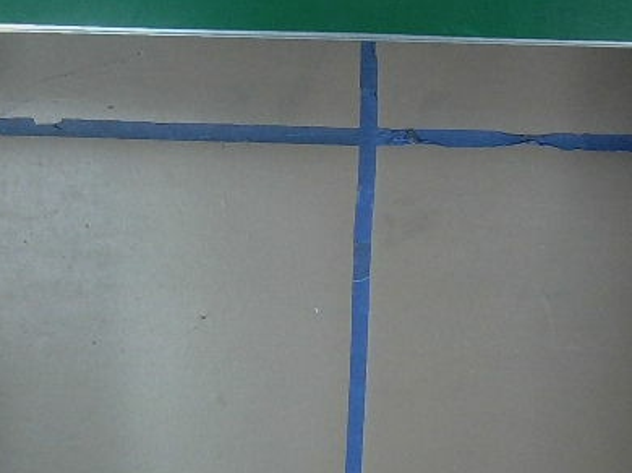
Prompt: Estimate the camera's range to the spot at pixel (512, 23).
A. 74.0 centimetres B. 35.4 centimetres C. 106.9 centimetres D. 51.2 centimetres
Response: B

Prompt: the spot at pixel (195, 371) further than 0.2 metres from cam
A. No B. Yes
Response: B

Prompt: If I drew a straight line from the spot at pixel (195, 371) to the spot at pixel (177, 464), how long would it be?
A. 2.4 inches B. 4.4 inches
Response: A

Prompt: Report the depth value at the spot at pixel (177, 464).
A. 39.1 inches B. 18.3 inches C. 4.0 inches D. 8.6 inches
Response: B

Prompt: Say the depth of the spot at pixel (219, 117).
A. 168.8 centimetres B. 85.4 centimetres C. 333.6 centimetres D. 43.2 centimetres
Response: D

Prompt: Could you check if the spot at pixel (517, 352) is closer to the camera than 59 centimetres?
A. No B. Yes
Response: B

